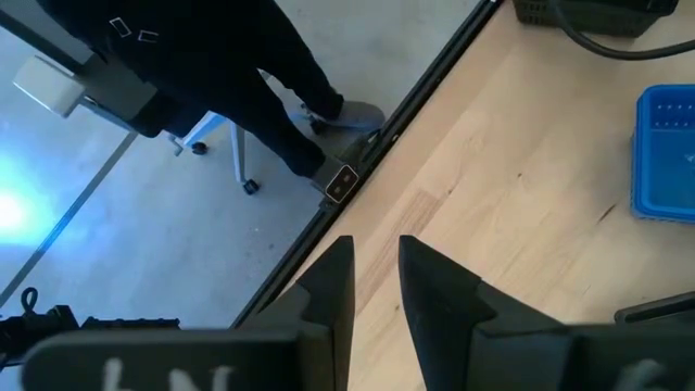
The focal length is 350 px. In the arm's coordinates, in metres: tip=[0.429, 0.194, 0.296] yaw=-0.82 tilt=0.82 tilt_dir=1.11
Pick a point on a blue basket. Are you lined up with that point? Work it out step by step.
Blue basket: pixel (665, 134)
Where the gripper would land if lowered straight down: (454, 314)
Error right in the image: about 0.221 m
Error up in the image: about 0.162 m
Image right, in the arm's axes = (cos(yaw), sin(yaw)) = (cos(-0.82), sin(-0.82)) = (0.682, -0.731)
Image up, in the arm's axes = (-sin(yaw), cos(yaw)) = (0.731, 0.682)
Move = error right * image right + error up * image up = 0.221 * (0.682, -0.731) + 0.162 * (0.731, 0.682) = (0.269, -0.051) m
New position = tip + move = (0.429, 0.194) + (0.269, -0.051) = (0.698, 0.143) m
Distance to move = sqrt(0.269^2 + (-0.051)^2) = 0.274 m
Lined up (within 0.02 m)? 0.274 >= 0.02, so no
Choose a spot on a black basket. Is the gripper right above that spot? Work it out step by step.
Black basket: pixel (594, 17)
Where the gripper would land if lowered straight down: (454, 314)
Error right in the image: about 0.185 m
Error up in the image: about 0.296 m
Image right, in the arm's axes = (cos(yaw), sin(yaw)) = (cos(-0.82), sin(-0.82)) = (0.682, -0.731)
Image up, in the arm's axes = (-sin(yaw), cos(yaw)) = (0.731, 0.682)
Move = error right * image right + error up * image up = 0.185 * (0.682, -0.731) + 0.296 * (0.731, 0.682) = (0.343, 0.067) m
New position = tip + move = (0.429, 0.194) + (0.343, 0.067) = (0.772, 0.261) m
Distance to move = sqrt(0.343^2 + 0.067^2) = 0.349 m
Lined up (within 0.02 m)? 0.349 >= 0.02, so no
